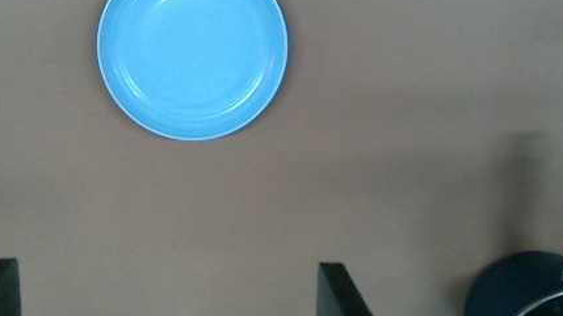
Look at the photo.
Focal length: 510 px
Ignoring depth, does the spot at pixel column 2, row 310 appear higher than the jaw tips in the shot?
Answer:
No
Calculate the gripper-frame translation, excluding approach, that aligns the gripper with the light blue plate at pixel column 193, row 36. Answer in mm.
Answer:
Right 0 millimeters / up 73 millimeters
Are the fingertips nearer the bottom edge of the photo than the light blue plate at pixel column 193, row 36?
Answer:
Yes
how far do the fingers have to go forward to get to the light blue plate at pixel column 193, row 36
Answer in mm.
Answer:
393 millimeters
